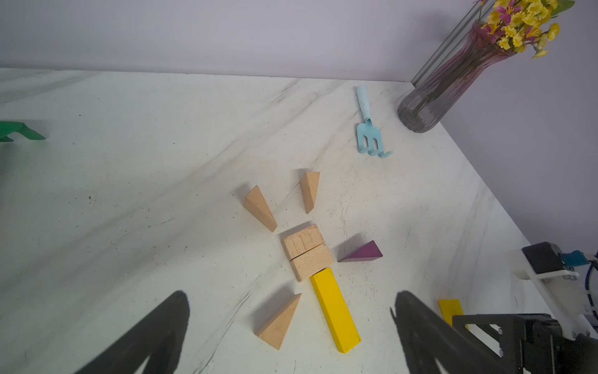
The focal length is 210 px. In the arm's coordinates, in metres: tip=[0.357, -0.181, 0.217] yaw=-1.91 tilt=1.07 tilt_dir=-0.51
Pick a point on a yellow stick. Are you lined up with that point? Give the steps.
Yellow stick: pixel (335, 310)
Where the gripper would land if lowered vertically: (243, 320)
Error right in the picture ~ 0.118 m
Error up in the picture ~ 0.012 m
Picture right, in the arm's axes = (cos(yaw), sin(yaw)) = (cos(-1.91), sin(-1.91)) = (-0.333, -0.943)
Picture up, in the arm's axes = (-sin(yaw), cos(yaw)) = (0.943, -0.333)
Move = error right * picture right + error up * picture up = 0.118 * (-0.333, -0.943) + 0.012 * (0.943, -0.333) = (-0.028, -0.115) m
New position = tip + move = (0.357, -0.181) + (-0.028, -0.115) = (0.329, -0.296) m
Length of the move = sqrt((-0.028)**2 + (-0.115)**2) = 0.118 m
Lined up (within 0.02 m)? 0.118 >= 0.02, so no
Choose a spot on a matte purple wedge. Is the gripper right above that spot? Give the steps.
Matte purple wedge: pixel (361, 252)
Where the gripper would land if lowered vertically: (243, 320)
Error right in the picture ~ 0.160 m
Error up in the picture ~ 0.083 m
Picture right, in the arm's axes = (cos(yaw), sin(yaw)) = (cos(-1.91), sin(-1.91)) = (-0.333, -0.943)
Picture up, in the arm's axes = (-sin(yaw), cos(yaw)) = (0.943, -0.333)
Move = error right * picture right + error up * picture up = 0.160 * (-0.333, -0.943) + 0.083 * (0.943, -0.333) = (0.025, -0.179) m
New position = tip + move = (0.357, -0.181) + (0.025, -0.179) = (0.382, -0.360) m
Length of the move = sqrt(0.025**2 + (-0.179)**2) = 0.181 m
Lined up (within 0.02 m)? 0.181 >= 0.02, so no
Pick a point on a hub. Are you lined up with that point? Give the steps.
Hub: pixel (307, 255)
Where the gripper would land if lowered vertically: (243, 320)
Error right in the picture ~ 0.079 m
Error up in the picture ~ 0.074 m
Picture right, in the arm's axes = (cos(yaw), sin(yaw)) = (cos(-1.91), sin(-1.91)) = (-0.333, -0.943)
Picture up, in the arm's axes = (-sin(yaw), cos(yaw)) = (0.943, -0.333)
Move = error right * picture right + error up * picture up = 0.079 * (-0.333, -0.943) + 0.074 * (0.943, -0.333) = (0.043, -0.099) m
New position = tip + move = (0.357, -0.181) + (0.043, -0.099) = (0.400, -0.280) m
Length of the move = sqrt(0.043**2 + (-0.099)**2) = 0.108 m
Lined up (within 0.02 m)? 0.108 >= 0.02, so no
